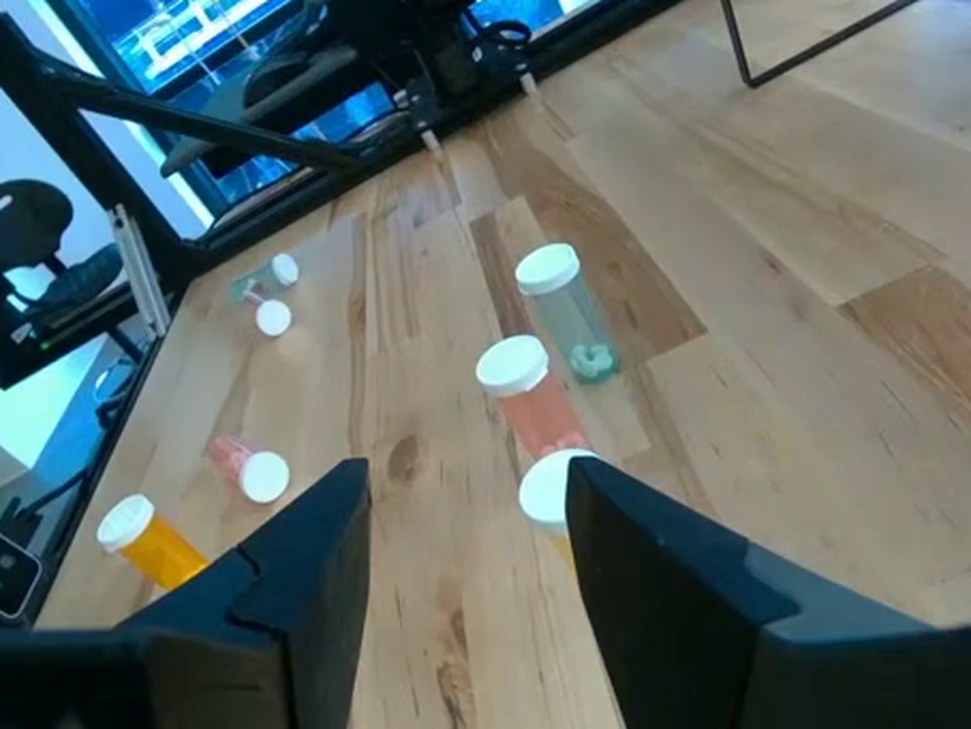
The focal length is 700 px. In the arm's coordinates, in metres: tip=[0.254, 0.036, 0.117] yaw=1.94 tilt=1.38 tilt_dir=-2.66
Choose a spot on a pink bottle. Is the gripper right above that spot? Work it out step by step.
Pink bottle: at (516, 379)
Spot straight below the gripper: below the picture
Error right in the picture ≈ -0.008 m
Error up in the picture ≈ 0.118 m
Picture right, in the arm's axes = (cos(yaw), sin(yaw)) = (cos(1.94), sin(1.94)) = (-0.361, 0.933)
Picture up, in the arm's axes = (-sin(yaw), cos(yaw)) = (-0.933, -0.361)
Move = error right · picture right + error up · picture up = -0.008 · (-0.361, 0.933) + 0.118 · (-0.933, -0.361) = (-0.107, -0.050) m
Goal = tip + move = (0.254, 0.036) + (-0.107, -0.050) = (0.147, -0.014) m
Distance to move = √((-0.107)² + (-0.050)²) = 0.118 m
Lined up (within 0.02 m)? 0.118 ≥ 0.02, so no
